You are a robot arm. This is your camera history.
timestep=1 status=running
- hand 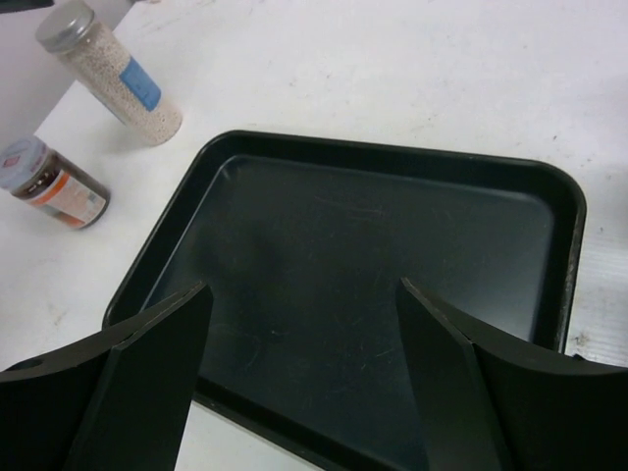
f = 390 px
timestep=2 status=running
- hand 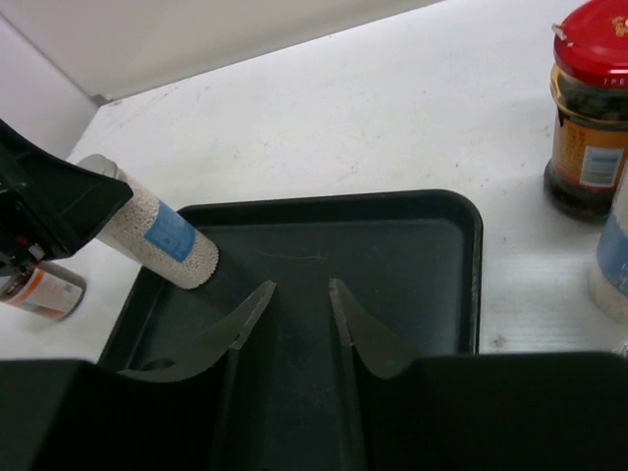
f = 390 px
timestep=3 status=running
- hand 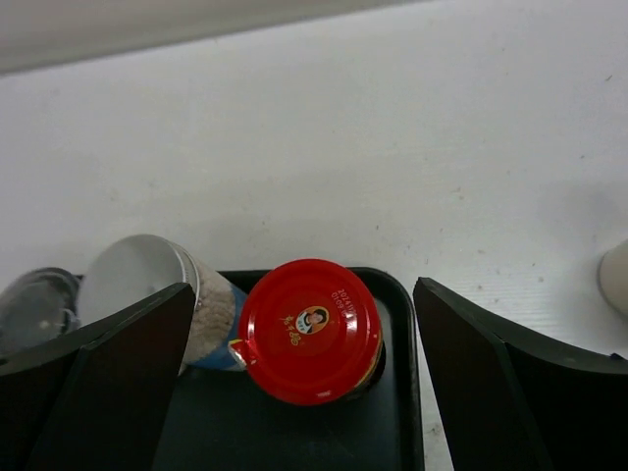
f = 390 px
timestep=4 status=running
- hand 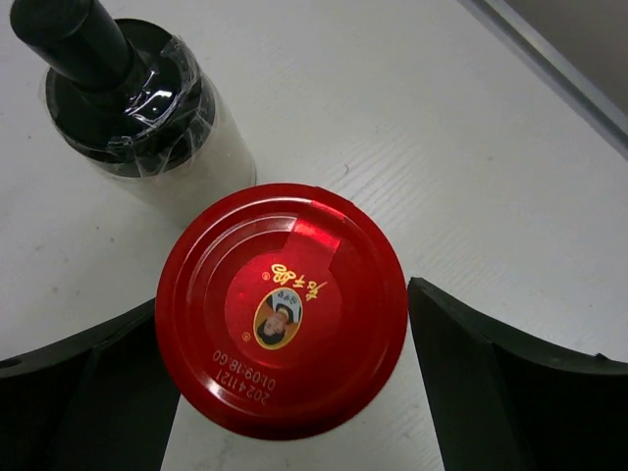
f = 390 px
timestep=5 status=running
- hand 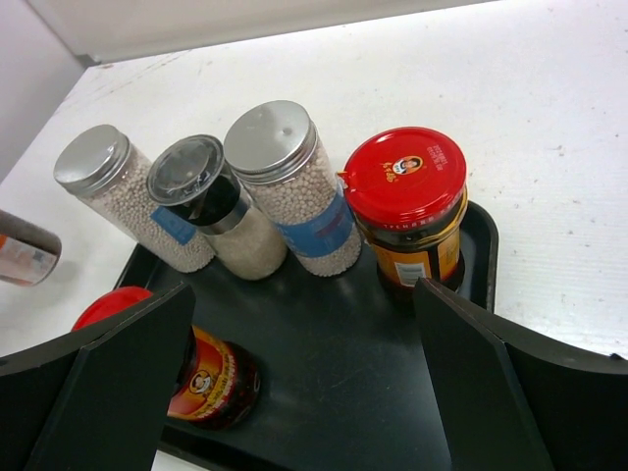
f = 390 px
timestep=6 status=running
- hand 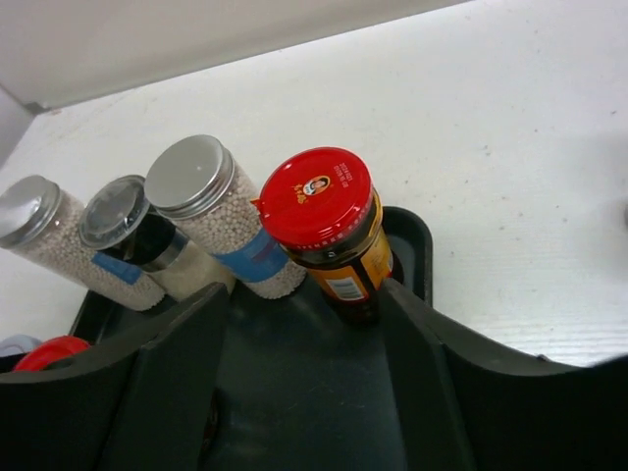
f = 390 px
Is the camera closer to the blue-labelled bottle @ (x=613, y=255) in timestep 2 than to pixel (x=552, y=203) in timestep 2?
yes
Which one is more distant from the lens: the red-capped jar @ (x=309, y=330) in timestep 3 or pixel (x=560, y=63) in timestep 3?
pixel (x=560, y=63) in timestep 3
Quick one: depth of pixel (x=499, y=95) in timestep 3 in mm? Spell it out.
three hundred sixty-two millimetres
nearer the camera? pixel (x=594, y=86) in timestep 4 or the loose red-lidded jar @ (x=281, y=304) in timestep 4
the loose red-lidded jar @ (x=281, y=304) in timestep 4
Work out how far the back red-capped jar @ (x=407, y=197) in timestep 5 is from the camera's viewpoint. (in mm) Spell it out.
one hundred ninety-six millimetres
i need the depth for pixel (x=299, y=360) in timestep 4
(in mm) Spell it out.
ninety-four millimetres
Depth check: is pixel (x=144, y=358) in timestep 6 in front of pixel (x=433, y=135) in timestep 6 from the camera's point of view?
yes
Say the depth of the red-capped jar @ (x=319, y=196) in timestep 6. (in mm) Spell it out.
two hundred seven millimetres
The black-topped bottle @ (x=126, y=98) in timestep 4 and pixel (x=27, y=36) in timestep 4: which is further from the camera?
the black-topped bottle @ (x=126, y=98) in timestep 4
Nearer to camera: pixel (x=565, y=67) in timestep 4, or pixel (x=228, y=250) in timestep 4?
pixel (x=228, y=250) in timestep 4
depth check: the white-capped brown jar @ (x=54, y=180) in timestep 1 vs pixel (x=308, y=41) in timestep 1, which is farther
pixel (x=308, y=41) in timestep 1
